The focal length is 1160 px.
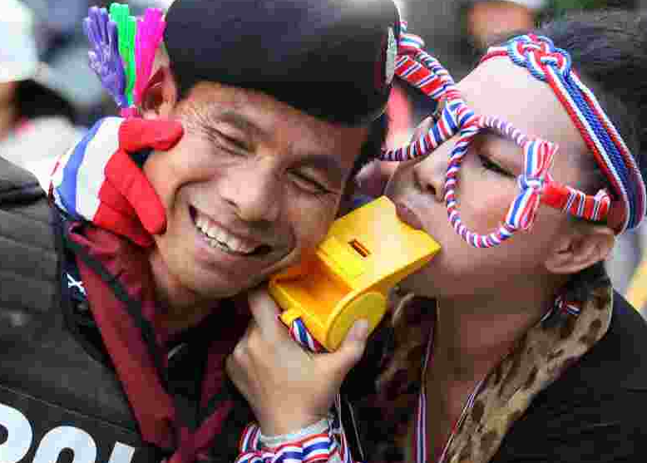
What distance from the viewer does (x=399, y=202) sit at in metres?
2.42

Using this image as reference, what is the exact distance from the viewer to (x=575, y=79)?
2336 millimetres

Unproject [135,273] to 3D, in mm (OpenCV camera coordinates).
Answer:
(-341, 76, 2102)

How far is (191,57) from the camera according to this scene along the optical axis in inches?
79.4

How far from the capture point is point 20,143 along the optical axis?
179 inches

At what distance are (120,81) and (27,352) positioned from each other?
562 millimetres

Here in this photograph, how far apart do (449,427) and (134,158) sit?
1021mm

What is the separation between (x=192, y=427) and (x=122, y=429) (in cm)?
14

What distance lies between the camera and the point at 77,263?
206 cm

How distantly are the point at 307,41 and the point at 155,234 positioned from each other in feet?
1.49

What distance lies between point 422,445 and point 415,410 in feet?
0.30

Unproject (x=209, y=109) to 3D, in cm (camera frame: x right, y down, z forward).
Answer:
(-20, -21, 203)

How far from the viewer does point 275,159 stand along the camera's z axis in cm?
201

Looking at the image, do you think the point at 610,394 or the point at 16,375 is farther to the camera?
the point at 610,394

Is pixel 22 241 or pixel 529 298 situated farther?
pixel 529 298

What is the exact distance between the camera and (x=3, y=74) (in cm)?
466

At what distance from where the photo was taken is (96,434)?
6.61 feet

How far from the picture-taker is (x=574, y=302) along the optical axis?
8.23 ft

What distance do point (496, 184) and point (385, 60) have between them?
1.28 feet

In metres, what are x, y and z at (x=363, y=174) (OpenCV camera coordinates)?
(0.08, -0.12, 2.47)

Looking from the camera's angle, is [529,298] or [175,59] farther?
[529,298]
